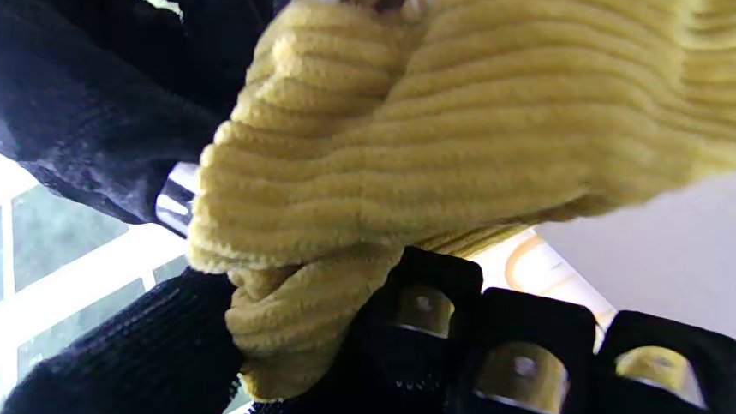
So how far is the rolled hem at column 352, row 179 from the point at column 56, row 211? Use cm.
65.5
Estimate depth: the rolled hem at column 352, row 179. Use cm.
9.1
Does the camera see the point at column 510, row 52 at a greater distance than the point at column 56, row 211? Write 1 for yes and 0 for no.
0
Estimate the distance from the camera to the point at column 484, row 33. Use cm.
9.1
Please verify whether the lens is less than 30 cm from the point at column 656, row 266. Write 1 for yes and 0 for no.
0
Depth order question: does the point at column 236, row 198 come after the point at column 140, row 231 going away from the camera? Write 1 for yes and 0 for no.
0
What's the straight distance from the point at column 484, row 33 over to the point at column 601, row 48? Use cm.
2.3
